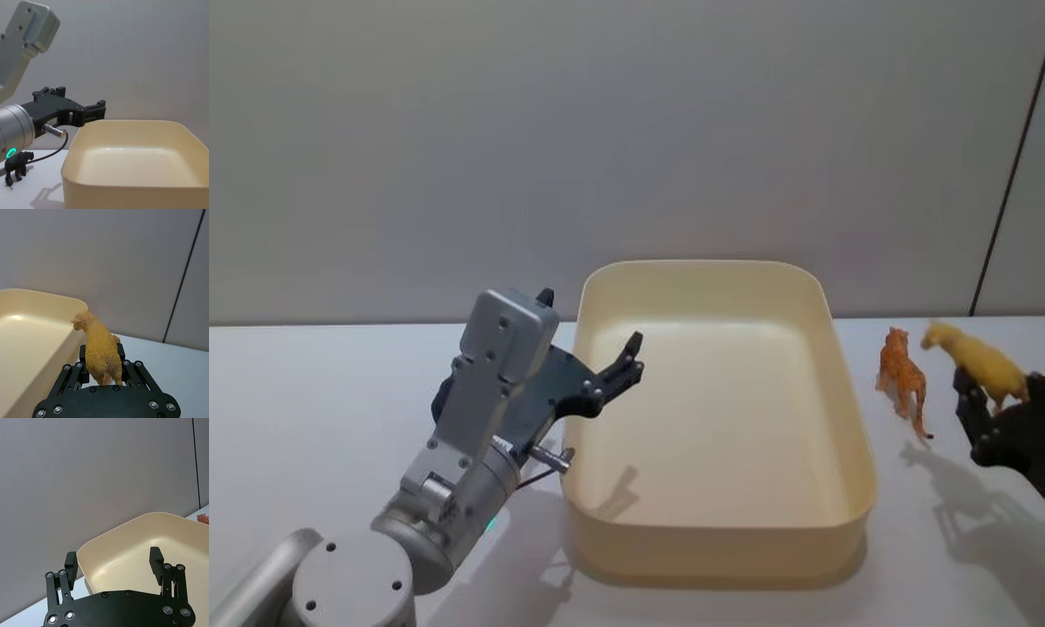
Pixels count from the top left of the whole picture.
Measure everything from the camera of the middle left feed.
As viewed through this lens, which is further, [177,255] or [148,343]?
[148,343]

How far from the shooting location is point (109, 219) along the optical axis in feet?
1.13

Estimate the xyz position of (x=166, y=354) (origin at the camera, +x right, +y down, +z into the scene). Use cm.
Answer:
(14.4, 9.5, 40.7)

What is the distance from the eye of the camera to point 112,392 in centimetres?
11.0

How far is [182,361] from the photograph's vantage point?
0.39 m

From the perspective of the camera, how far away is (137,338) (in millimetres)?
447

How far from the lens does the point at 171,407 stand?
0.10 meters

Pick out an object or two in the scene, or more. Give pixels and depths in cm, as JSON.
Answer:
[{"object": "yellow toy animal", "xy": [100, 349], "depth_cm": 15.5}]

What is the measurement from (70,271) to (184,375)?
0.34 m

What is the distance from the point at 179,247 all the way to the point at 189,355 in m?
0.24

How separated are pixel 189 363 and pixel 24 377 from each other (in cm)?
34.4

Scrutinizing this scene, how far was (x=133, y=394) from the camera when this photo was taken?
0.11 metres

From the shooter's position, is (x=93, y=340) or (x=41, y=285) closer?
(x=93, y=340)

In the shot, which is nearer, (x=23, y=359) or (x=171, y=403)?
(x=171, y=403)

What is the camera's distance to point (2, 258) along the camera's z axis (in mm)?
427

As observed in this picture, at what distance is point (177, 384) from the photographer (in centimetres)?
33.2

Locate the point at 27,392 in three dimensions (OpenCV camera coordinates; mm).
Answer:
(-92, 93, 198)

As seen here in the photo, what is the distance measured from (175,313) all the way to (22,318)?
40.0 cm
